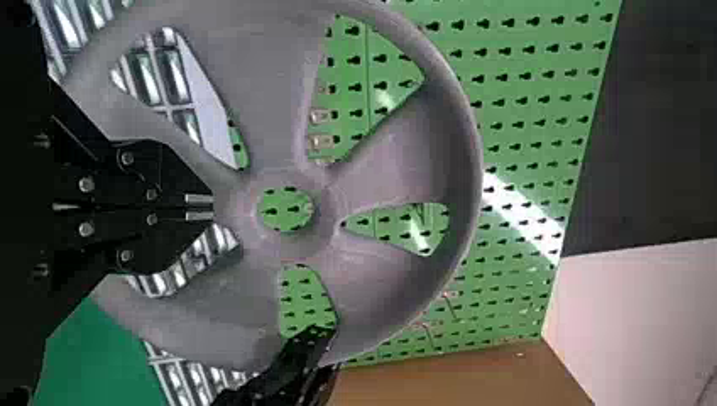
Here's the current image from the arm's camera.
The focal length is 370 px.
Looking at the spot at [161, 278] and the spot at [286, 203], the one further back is the spot at [286, 203].
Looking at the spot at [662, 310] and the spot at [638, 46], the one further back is the spot at [662, 310].
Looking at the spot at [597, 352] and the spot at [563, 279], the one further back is the spot at [597, 352].
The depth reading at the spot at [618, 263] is 1.103 metres.
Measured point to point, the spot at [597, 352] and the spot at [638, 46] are 1.024 metres apart.
